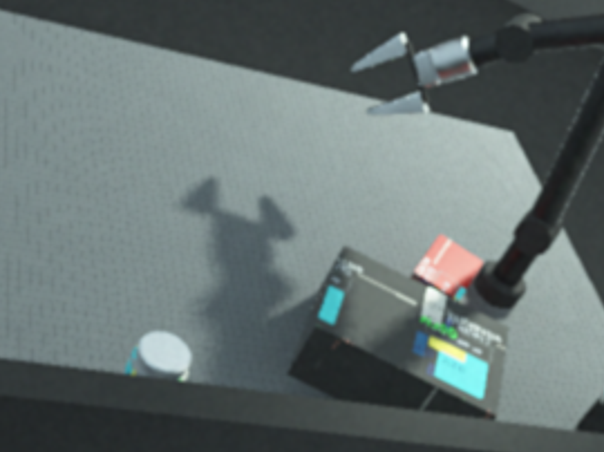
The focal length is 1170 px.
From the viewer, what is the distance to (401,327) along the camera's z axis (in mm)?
1427

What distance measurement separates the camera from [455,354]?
4.692 feet

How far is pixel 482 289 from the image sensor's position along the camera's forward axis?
1.69m

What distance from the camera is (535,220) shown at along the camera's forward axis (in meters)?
1.61

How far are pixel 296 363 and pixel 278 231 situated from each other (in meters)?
0.27

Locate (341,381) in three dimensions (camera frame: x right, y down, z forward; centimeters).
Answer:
(4.7, 18.5, 140.3)

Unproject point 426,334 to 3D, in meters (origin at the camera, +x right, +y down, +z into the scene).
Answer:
(0.151, 0.132, 1.436)

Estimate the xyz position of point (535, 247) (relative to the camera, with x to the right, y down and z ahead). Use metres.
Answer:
(0.322, 0.029, 1.625)

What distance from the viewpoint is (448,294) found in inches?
59.96

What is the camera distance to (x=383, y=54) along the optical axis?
5.417 feet

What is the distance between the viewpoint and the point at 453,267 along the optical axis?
61.84 inches

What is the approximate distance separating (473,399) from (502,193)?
2.063ft

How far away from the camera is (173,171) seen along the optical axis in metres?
1.63

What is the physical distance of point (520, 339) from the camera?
1.66 m
